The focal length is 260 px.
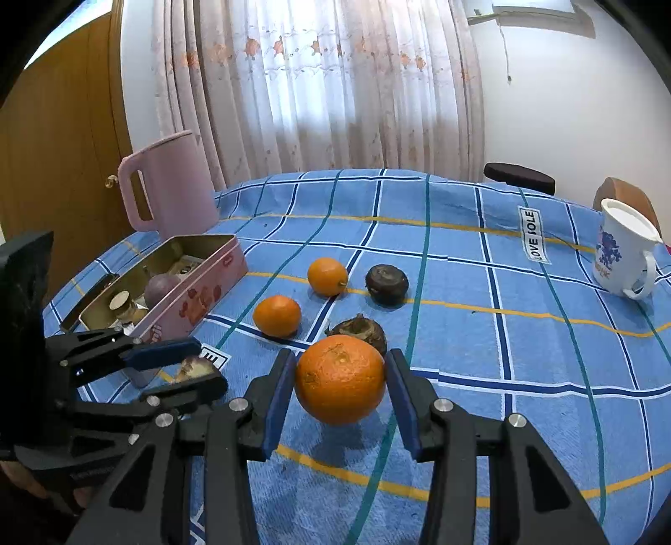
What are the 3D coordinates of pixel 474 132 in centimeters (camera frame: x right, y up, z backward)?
(118.9, 137.1, -171.9)

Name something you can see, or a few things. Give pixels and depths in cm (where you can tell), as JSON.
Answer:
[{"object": "white mug", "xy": [625, 256]}, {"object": "pink jug", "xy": [168, 189], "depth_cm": 38.4}]

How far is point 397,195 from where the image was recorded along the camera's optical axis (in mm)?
362

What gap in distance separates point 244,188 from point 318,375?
500 mm

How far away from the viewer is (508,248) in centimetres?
27.5

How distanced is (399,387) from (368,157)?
146.0 centimetres

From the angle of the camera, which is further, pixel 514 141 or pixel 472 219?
pixel 514 141

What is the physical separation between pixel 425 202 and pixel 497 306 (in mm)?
200

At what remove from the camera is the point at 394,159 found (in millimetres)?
1404

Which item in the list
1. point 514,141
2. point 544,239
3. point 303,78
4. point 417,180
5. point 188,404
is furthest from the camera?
point 514,141

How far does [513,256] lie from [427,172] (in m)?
1.66

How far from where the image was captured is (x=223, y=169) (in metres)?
0.96

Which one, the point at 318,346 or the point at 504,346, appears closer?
the point at 318,346

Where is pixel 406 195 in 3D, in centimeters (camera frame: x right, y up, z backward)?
(10.1, 13.8, -35.6)

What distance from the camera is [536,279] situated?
22.2 centimetres

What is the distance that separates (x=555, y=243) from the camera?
257 millimetres

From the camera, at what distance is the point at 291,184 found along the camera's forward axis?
0.45 meters

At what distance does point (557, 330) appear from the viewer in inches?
6.37
